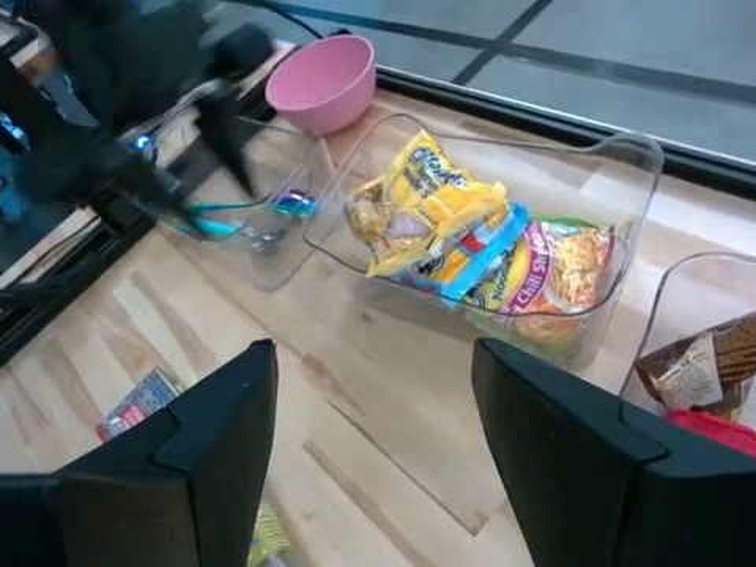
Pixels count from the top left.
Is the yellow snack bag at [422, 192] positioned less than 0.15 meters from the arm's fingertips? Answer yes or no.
no
